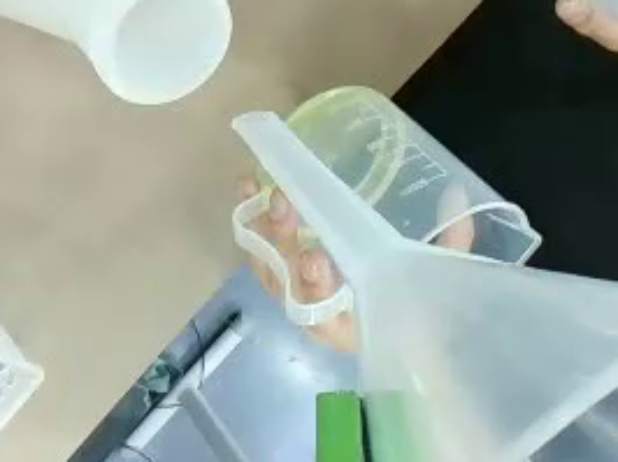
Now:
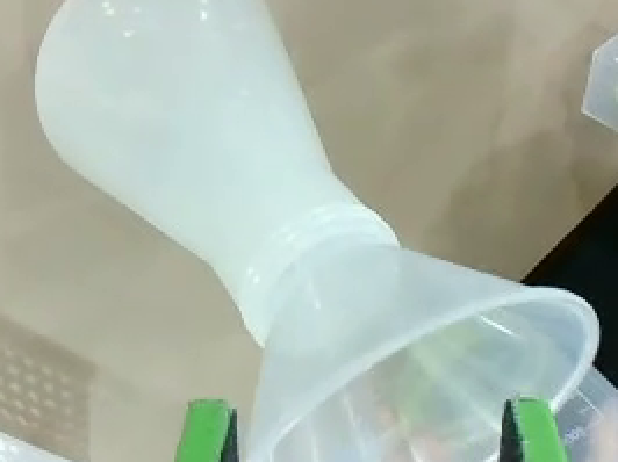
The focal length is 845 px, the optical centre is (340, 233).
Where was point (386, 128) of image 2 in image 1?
out of view
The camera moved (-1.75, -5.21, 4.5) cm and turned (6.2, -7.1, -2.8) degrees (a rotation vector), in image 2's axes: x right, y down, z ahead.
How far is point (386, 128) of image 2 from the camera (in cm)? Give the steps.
Match in image 1: out of view, so can't triangulate
Depth by eye: about 42.9 cm
